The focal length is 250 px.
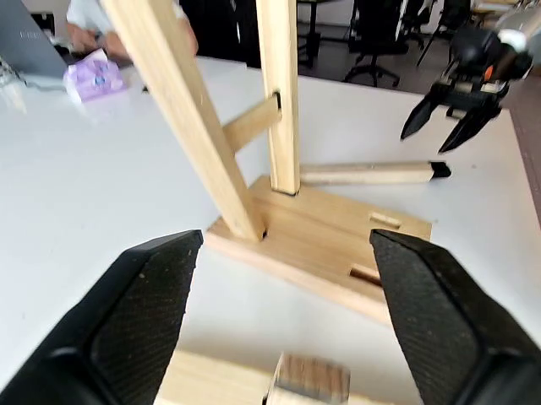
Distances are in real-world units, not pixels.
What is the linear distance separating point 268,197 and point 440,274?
285 millimetres

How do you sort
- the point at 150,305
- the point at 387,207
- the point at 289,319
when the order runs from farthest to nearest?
1. the point at 387,207
2. the point at 289,319
3. the point at 150,305

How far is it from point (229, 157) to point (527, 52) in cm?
37.1

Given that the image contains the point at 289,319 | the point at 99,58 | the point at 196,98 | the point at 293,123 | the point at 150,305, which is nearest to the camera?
the point at 150,305

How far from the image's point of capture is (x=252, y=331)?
0.234 metres

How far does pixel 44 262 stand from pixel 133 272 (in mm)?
324

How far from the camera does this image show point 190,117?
0.581 ft

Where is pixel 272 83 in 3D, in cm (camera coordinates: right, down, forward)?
(-0.8, -14.7, 27.9)

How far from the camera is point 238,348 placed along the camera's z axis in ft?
0.734

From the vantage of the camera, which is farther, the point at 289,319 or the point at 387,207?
the point at 387,207

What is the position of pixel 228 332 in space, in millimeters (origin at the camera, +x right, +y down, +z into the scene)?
(-46, 103, 233)

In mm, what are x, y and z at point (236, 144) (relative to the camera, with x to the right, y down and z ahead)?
(-40, -69, 236)

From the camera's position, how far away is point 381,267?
0.085m

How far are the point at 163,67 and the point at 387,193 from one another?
330mm

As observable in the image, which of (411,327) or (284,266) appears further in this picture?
(284,266)

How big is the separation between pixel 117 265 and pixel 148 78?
5.86 inches

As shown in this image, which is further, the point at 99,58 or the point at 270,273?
the point at 99,58

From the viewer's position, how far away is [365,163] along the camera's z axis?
416mm

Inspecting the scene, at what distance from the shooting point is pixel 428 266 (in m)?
0.063

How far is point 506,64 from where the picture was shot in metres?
0.289

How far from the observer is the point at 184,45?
0.501 ft

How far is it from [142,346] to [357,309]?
0.220m

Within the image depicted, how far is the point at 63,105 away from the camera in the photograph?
2.025ft
